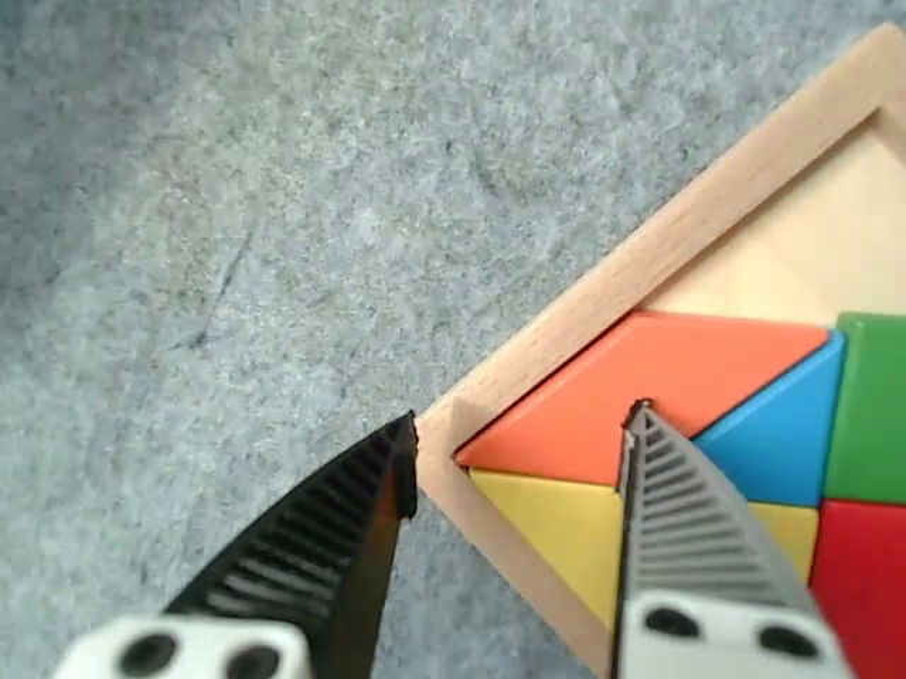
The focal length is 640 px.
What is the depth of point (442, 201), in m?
0.132
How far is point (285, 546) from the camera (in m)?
0.092
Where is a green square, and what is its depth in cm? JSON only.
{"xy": [867, 463], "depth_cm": 11.9}
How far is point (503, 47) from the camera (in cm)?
12.3
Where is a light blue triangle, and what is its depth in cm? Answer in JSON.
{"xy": [769, 444], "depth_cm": 12.2}
